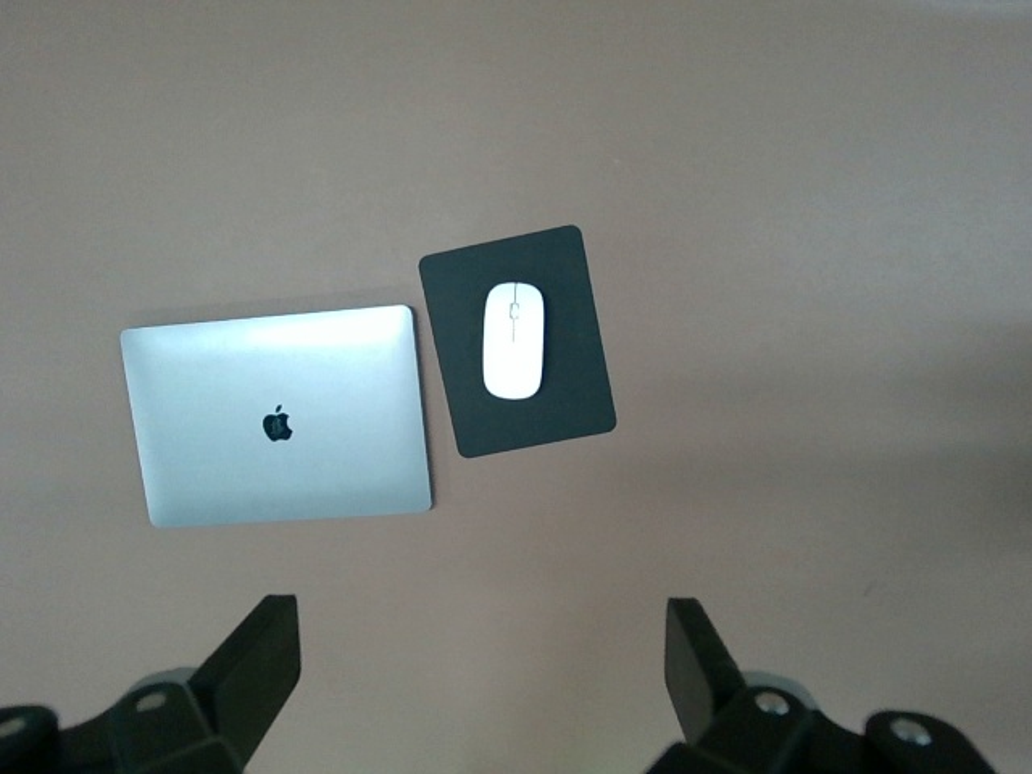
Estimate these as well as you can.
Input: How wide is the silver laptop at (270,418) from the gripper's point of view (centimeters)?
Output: About 21 centimeters across.
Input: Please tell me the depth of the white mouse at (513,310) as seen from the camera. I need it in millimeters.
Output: That's 605 millimeters.
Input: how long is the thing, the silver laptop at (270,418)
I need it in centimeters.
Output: My estimate is 30 centimeters.
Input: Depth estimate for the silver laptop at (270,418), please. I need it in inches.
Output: Roughly 25 inches from the viewpoint.
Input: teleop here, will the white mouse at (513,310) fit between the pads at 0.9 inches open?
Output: No.
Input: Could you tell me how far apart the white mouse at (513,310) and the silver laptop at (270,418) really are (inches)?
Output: Around 11 inches.
